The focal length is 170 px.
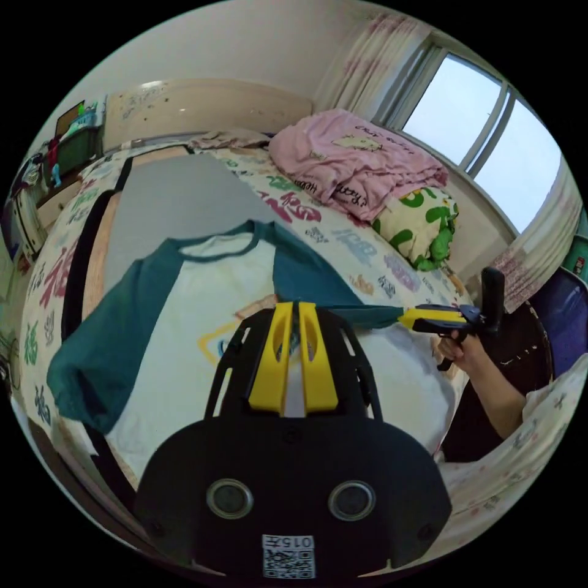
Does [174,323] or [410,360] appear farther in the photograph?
[410,360]

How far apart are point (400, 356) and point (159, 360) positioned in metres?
0.532

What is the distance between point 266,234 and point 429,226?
0.788 meters

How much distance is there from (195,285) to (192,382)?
0.188 meters

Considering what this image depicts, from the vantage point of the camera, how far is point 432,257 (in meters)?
0.853

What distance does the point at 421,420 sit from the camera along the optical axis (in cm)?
29.9

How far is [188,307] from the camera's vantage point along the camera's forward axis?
286 mm

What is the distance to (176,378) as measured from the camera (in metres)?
0.216

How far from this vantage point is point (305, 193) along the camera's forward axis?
774mm

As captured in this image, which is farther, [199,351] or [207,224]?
[207,224]

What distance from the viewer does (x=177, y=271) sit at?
31.4 centimetres

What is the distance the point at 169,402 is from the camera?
0.192 metres

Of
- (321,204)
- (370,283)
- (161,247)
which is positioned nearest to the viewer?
(161,247)

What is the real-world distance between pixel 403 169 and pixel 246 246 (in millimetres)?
970

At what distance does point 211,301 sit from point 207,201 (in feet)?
1.363

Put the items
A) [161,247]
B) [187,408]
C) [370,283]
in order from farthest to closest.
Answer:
[370,283] > [161,247] > [187,408]

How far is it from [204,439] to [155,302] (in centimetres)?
32.6

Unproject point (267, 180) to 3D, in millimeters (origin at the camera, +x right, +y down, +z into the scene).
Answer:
(-141, -606, 745)

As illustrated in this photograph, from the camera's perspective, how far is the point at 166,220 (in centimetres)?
38.9

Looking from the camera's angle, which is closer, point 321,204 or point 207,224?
point 207,224

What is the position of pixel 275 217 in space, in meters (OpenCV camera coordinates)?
(-0.067, -0.280, 0.542)

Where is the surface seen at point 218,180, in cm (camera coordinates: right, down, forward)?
(-34.0, -52.8, 60.8)

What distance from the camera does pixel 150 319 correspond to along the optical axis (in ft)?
0.803
